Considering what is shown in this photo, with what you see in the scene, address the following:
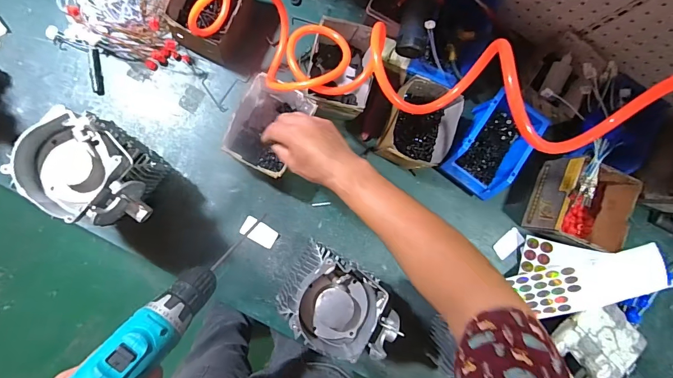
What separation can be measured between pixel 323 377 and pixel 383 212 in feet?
1.132

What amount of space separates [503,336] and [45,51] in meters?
0.807

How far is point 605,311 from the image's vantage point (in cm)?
72.9

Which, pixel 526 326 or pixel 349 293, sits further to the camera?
pixel 349 293

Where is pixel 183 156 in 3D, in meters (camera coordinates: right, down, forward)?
(-0.279, -0.060, 0.665)

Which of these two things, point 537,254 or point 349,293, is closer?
point 349,293

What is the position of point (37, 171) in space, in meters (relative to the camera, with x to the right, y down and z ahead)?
(-0.384, -0.022, 0.466)

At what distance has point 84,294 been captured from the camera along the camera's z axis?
128.2 cm

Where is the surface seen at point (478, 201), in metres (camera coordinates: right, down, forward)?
(0.285, 0.024, 0.747)

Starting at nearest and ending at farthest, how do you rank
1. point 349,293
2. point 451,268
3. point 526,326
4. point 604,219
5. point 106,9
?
point 526,326
point 451,268
point 349,293
point 106,9
point 604,219

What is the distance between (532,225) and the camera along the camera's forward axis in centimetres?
73.7

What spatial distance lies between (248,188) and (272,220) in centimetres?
7.6

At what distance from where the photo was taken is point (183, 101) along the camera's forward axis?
0.668m

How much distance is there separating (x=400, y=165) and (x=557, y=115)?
308mm

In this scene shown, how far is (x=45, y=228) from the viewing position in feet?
4.165

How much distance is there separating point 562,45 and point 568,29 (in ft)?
0.105

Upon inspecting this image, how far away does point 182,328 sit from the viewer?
14.53 inches

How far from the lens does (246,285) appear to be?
26.65 inches

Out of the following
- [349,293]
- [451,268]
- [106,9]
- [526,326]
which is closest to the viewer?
[526,326]

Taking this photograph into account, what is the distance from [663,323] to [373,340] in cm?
71.9

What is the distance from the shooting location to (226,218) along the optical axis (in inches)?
26.30

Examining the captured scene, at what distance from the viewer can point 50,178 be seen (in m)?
0.472

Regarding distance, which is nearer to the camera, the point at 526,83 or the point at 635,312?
the point at 526,83
